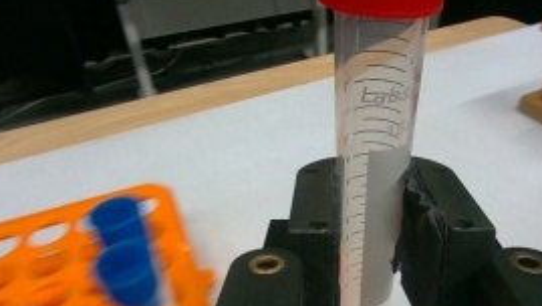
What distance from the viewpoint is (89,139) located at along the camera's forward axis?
0.433 m

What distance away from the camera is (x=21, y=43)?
65.13 inches

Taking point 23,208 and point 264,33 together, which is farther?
point 264,33

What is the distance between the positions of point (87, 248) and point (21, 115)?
5.809 ft

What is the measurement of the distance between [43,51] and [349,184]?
1768mm

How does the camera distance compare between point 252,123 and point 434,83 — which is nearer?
point 252,123

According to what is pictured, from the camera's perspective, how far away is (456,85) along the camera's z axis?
438 mm

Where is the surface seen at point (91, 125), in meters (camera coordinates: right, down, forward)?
(-0.173, -0.026, 0.457)

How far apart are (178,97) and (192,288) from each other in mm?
331

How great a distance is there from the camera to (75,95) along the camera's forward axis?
188.0 cm

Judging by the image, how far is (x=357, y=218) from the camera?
0.280 feet

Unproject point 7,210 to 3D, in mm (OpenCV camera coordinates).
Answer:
(-184, 41, 333)

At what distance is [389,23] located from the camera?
0.064m

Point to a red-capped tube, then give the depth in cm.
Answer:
[377,129], 7.2 cm

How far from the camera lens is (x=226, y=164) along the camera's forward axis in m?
0.356

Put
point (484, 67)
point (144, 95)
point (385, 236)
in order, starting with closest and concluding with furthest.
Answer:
point (385, 236) < point (484, 67) < point (144, 95)

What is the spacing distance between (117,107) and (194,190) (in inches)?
7.88

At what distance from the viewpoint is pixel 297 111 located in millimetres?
415
